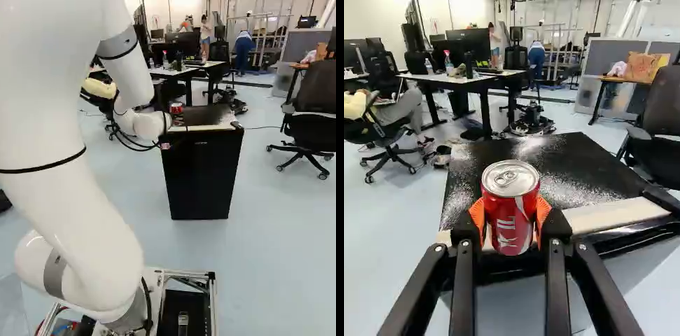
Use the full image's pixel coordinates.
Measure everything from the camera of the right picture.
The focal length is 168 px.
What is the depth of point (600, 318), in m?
0.09
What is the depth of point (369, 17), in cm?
465.0
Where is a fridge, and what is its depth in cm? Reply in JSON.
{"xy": [550, 157], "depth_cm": 48.3}
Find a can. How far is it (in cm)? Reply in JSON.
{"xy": [511, 206], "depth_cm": 15.6}
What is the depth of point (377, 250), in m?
1.08
